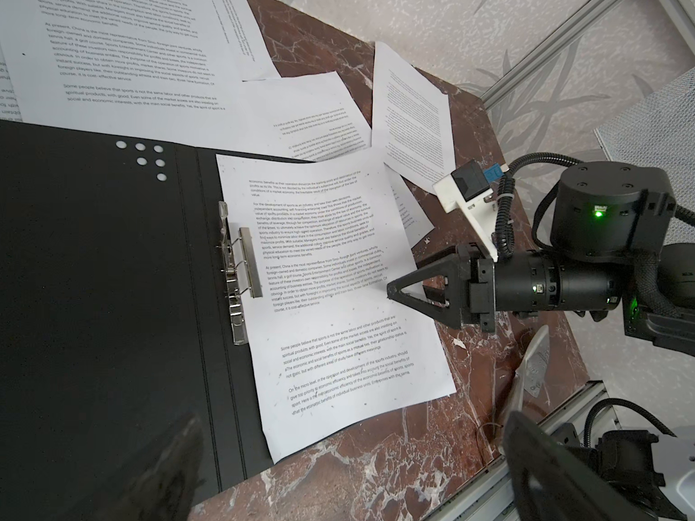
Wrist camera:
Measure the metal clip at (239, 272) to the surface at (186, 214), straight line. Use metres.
Around 0.074 metres, point to point.

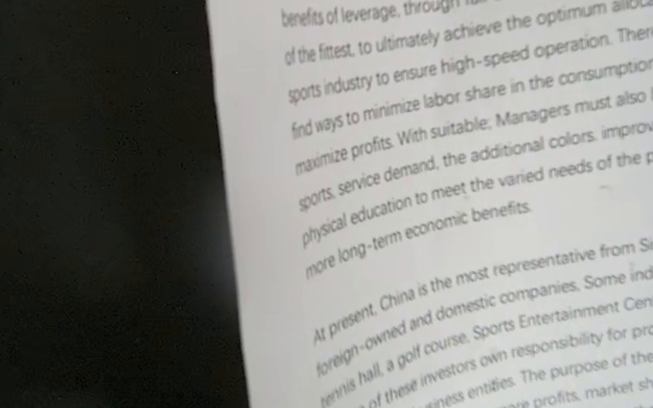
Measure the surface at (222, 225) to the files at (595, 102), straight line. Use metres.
Around 0.080 metres, point to point.

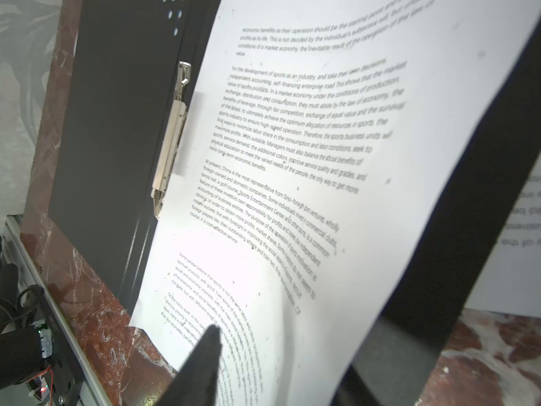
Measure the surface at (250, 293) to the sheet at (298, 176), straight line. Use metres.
Around 0.083 metres, point to point.

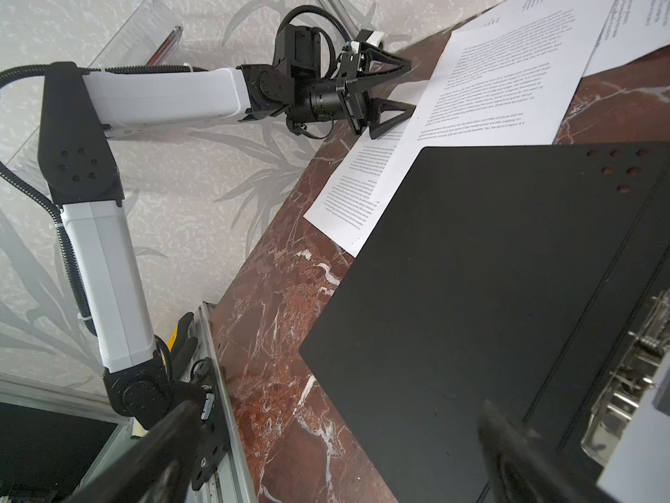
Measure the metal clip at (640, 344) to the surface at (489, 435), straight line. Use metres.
Around 0.146 metres, point to point.

